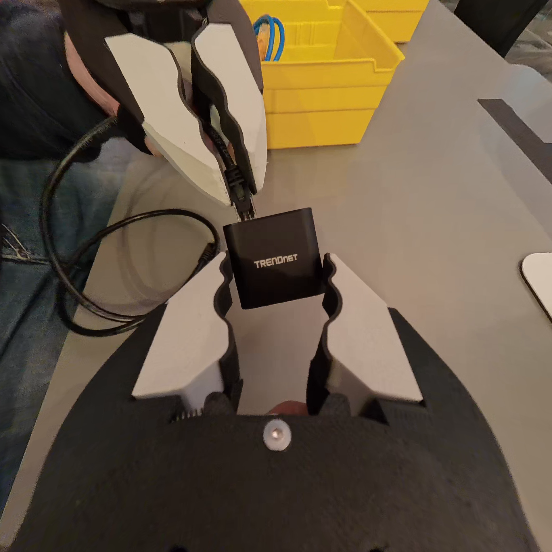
Query: Which one is deeper in the image, point (527, 114) or point (252, 300)?
Result: Point (527, 114).
Query: Find the distance between point (407, 291) and the camera. [cm]
Result: 23.6 centimeters.
Query: Need depth of point (251, 170) from the camera. [cm]
Result: 12.8 centimeters.
Query: Give me the depth of point (479, 332). [cm]
Result: 21.7 centimeters.
Query: Estimate how far from the lens point (453, 136) is. [cm]
Result: 36.5 centimeters.
